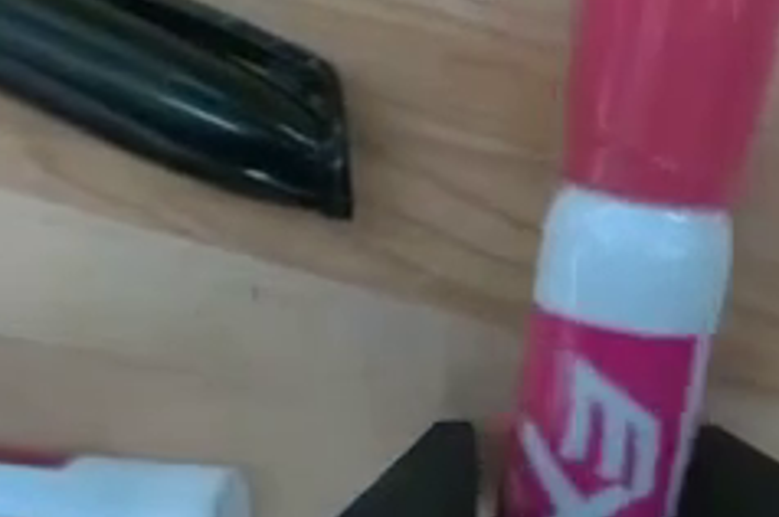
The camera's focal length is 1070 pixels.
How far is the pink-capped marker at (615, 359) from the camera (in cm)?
9.1
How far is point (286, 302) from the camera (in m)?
0.108
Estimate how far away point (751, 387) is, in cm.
10.6
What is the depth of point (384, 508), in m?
0.084
